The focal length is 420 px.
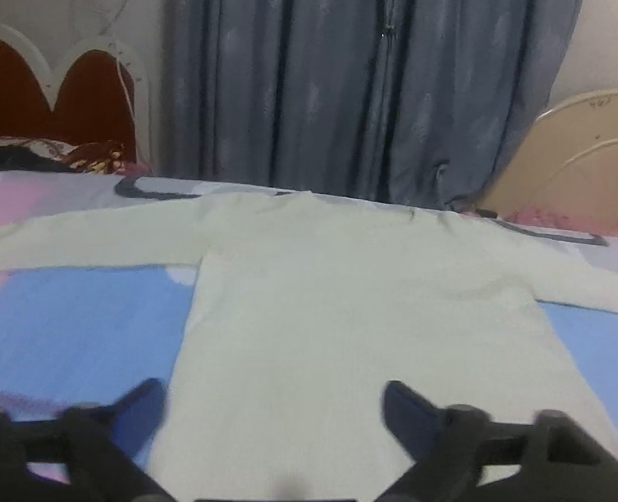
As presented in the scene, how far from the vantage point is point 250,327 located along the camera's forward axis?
0.34m

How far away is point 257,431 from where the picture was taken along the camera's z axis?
0.26 meters

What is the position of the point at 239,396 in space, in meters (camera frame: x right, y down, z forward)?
(-0.049, 0.102, 0.280)

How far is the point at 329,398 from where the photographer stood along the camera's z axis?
288 mm

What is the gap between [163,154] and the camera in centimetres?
139.9

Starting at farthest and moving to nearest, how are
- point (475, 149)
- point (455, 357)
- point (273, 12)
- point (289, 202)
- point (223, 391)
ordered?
1. point (475, 149)
2. point (273, 12)
3. point (289, 202)
4. point (455, 357)
5. point (223, 391)

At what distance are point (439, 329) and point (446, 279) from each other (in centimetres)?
8.7

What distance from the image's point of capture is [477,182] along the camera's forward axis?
1.35m

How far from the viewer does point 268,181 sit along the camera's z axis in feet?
4.64

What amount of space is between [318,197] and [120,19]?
46.46 inches

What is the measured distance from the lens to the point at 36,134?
1.29 meters

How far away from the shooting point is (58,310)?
12.87 inches

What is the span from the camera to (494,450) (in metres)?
0.08

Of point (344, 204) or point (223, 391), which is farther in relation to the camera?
point (344, 204)

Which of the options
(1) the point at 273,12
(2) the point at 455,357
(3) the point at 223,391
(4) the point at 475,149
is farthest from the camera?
(4) the point at 475,149

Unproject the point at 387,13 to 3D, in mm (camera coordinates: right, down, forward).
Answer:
(263, -766, 1174)

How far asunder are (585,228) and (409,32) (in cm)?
102.1

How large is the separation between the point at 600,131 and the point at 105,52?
1.88m

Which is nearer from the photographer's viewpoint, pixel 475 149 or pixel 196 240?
pixel 196 240

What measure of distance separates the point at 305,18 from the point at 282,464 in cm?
126.2

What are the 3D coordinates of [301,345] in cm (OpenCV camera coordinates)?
(-0.6, 7.6, 33.2)

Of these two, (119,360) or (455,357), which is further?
(455,357)

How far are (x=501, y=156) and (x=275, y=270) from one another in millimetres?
1187
